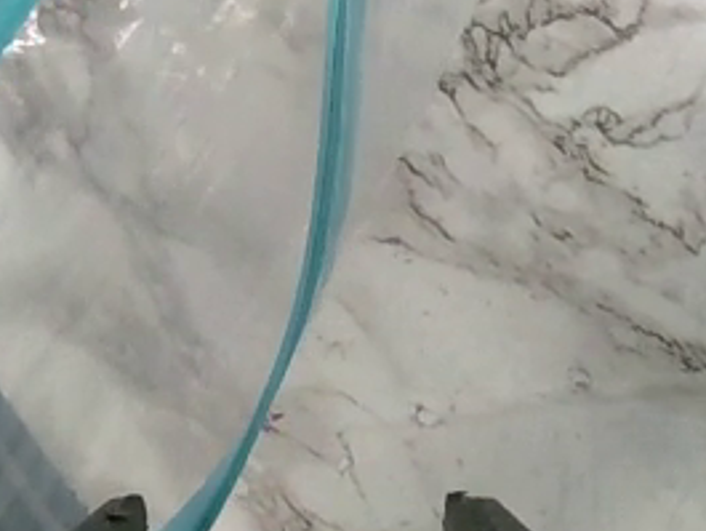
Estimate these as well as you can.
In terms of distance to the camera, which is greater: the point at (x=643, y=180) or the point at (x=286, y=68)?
the point at (x=286, y=68)
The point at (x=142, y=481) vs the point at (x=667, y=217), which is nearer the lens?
the point at (x=667, y=217)
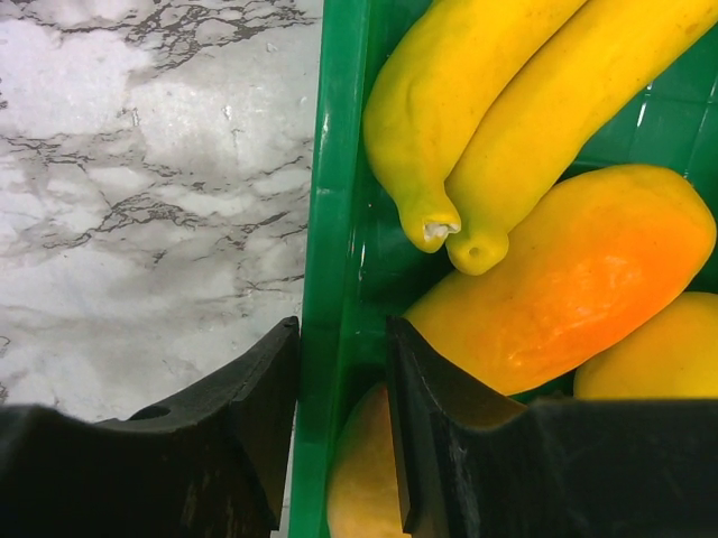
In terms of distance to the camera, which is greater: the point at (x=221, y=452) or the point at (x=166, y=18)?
the point at (x=166, y=18)
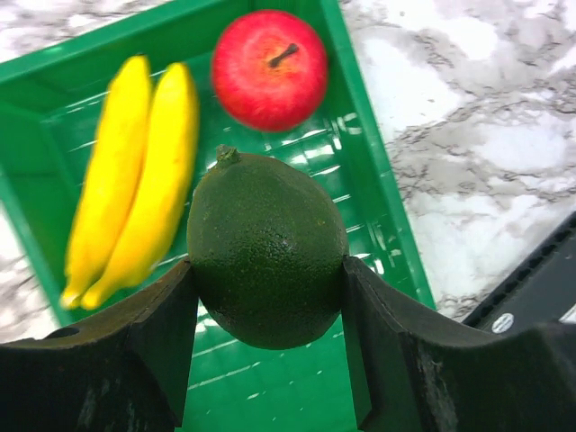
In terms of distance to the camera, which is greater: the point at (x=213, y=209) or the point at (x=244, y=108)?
the point at (x=244, y=108)
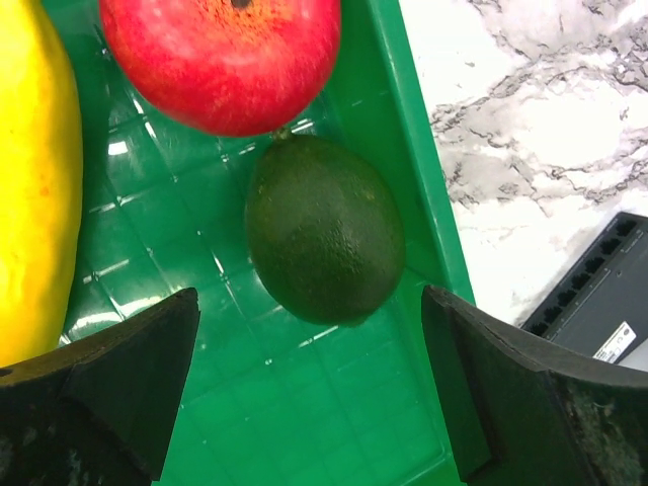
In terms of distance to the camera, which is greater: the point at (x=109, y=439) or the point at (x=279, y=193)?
the point at (x=279, y=193)
